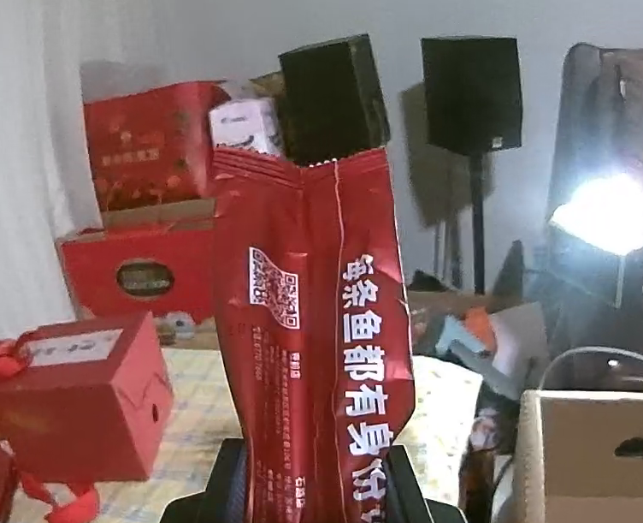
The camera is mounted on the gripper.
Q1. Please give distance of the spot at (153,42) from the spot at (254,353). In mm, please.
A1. 1265 millimetres

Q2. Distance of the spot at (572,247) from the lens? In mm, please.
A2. 624 millimetres

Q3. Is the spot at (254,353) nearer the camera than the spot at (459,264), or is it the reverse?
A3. the spot at (254,353)

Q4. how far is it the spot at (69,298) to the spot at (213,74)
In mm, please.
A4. 697 millimetres

